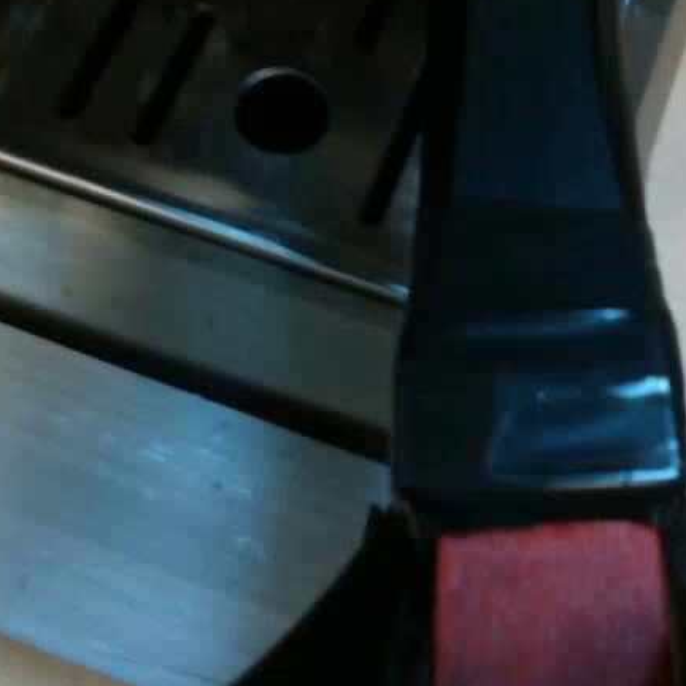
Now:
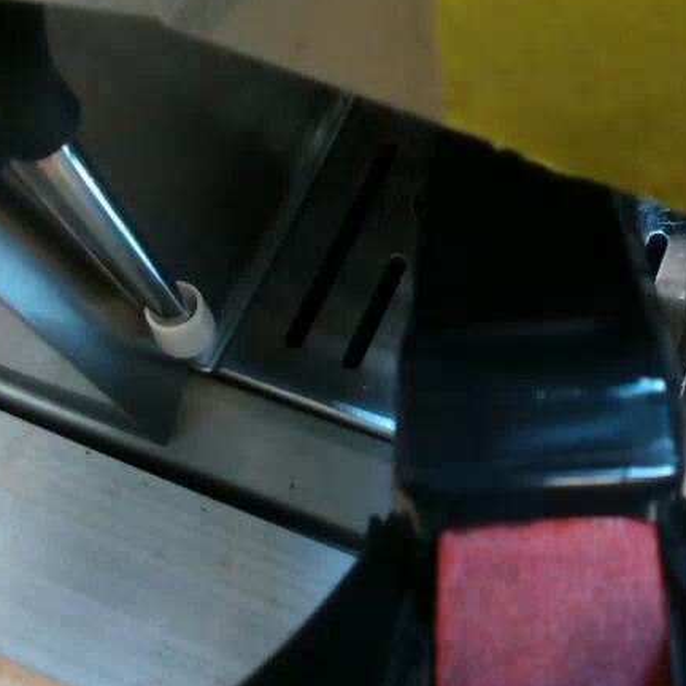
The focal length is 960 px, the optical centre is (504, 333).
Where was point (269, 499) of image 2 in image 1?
[41, 308]
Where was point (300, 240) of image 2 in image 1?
out of view
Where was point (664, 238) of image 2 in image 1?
out of view
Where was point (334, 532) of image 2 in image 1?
[126, 347]
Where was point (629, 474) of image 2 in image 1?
moved
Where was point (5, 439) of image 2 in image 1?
out of view
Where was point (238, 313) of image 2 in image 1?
out of view
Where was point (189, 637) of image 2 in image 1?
out of view
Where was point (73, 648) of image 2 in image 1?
out of view
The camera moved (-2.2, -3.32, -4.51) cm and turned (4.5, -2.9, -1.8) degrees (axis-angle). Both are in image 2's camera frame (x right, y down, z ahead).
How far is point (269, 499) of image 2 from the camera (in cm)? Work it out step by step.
In image 1: (41, 308)
Lens distortion: small
With the camera's turn undone = (41, 308) rotated by (-4.5, 2.9, 1.8) degrees = (99, 370)
Parallax in x = 99 - 269 = -170 px
Pixels from centre = 99 - 504 = -405 px
Depth = (focal length * move right - pixels from centre * move ahead) / parallax = (960 * (-2.2) - (-405) * (-4.51)) / (-170) = (-2112 - 1826.55) / (-170) = -3938.55 / (-170) = 23.2 cm
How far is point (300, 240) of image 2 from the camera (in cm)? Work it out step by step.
In image 1: out of view, so can't triangulate
Estimated depth: about 25.8 cm
